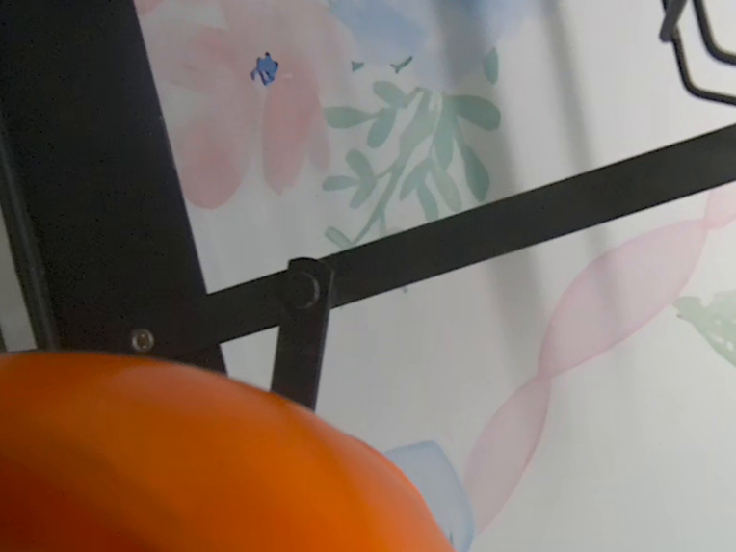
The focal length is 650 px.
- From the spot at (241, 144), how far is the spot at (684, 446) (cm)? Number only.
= 23.7
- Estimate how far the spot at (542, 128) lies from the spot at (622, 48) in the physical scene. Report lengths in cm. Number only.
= 4.7
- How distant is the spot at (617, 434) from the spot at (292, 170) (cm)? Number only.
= 18.5
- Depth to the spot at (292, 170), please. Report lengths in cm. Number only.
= 30.6
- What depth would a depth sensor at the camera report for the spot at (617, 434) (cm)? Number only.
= 27.5
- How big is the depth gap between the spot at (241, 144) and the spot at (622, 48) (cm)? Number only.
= 4.2
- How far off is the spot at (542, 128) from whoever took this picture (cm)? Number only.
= 27.9
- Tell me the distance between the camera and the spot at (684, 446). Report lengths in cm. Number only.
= 26.7
